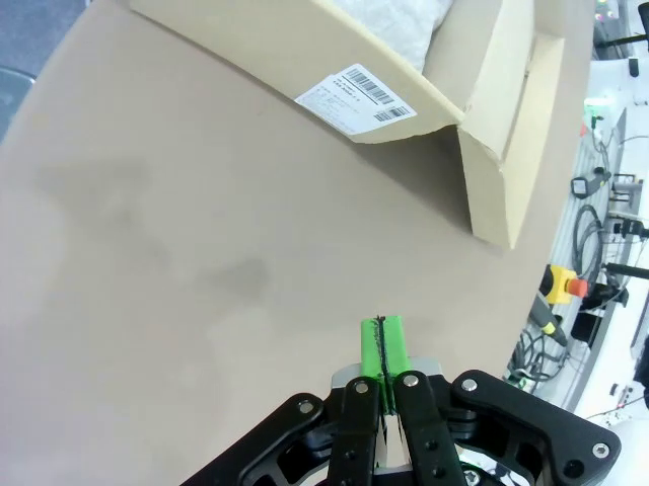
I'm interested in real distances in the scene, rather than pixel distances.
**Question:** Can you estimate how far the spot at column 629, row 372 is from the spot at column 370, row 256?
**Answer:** 123.3 cm

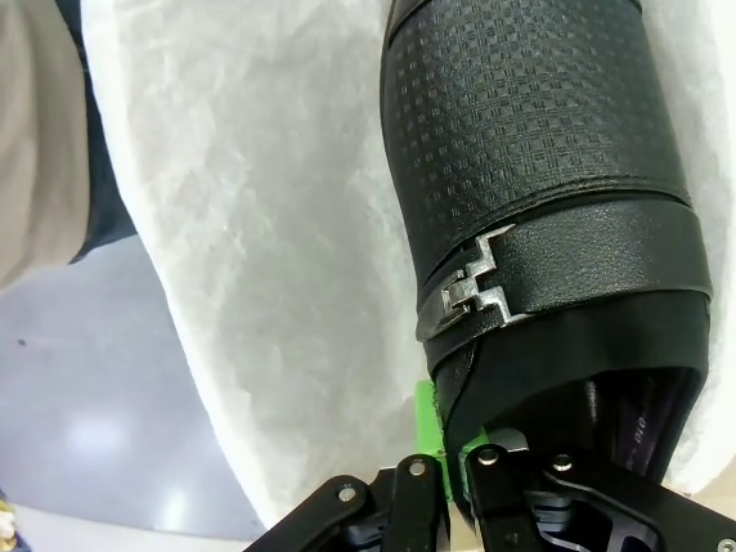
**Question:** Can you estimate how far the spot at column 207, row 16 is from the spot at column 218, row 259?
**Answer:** 9.5 cm

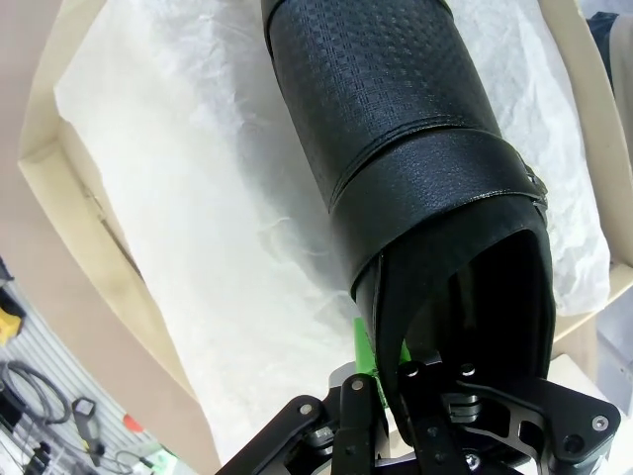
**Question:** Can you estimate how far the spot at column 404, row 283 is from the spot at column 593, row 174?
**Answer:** 22.5 cm

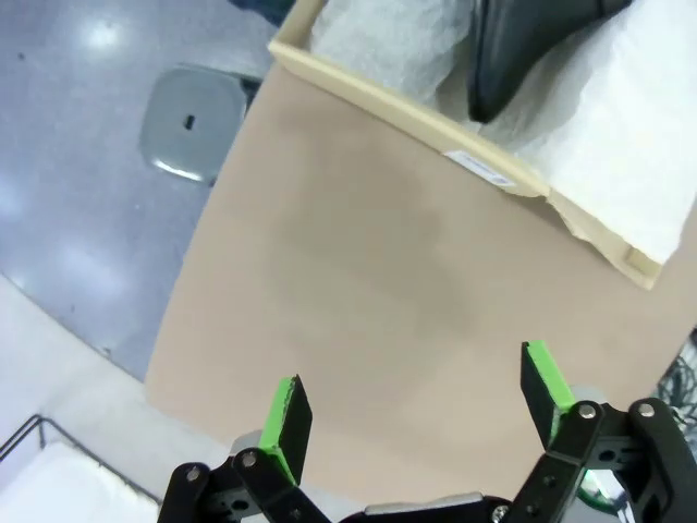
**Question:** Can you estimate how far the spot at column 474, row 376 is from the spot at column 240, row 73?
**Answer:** 117.7 cm

